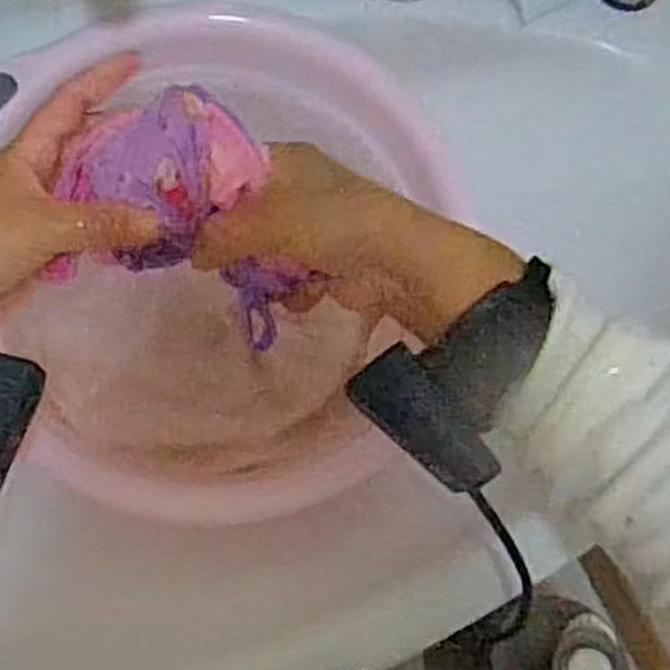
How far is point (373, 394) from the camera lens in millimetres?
400

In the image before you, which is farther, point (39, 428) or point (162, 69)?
point (162, 69)

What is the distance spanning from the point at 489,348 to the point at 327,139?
0.25 m

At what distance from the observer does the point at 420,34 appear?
0.58 meters

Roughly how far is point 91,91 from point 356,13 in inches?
9.10

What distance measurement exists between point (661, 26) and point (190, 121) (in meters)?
0.36

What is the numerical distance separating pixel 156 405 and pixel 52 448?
67 mm

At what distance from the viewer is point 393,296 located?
400 mm

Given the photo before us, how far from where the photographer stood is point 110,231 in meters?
0.40

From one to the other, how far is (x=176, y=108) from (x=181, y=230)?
0.06 meters

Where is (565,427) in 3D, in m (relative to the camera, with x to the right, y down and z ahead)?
(0.090, 0.036, 0.367)

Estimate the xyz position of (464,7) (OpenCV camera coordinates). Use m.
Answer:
(0.084, -0.217, 0.590)

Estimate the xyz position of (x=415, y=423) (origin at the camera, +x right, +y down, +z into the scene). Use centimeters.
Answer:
(3.4, 3.8, 39.7)

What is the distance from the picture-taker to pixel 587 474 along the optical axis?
14.45 inches

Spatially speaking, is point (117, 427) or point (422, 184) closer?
point (117, 427)

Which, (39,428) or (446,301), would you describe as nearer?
(446,301)

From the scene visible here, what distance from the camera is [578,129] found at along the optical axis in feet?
1.94

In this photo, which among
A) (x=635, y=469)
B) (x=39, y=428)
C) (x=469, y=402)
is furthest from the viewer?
(x=39, y=428)

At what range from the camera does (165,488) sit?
0.52 meters

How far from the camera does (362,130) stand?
57.7 centimetres

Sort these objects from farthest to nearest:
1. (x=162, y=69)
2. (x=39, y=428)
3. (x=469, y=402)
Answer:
1. (x=162, y=69)
2. (x=39, y=428)
3. (x=469, y=402)

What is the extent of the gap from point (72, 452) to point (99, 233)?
162mm

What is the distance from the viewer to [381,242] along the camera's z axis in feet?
1.31
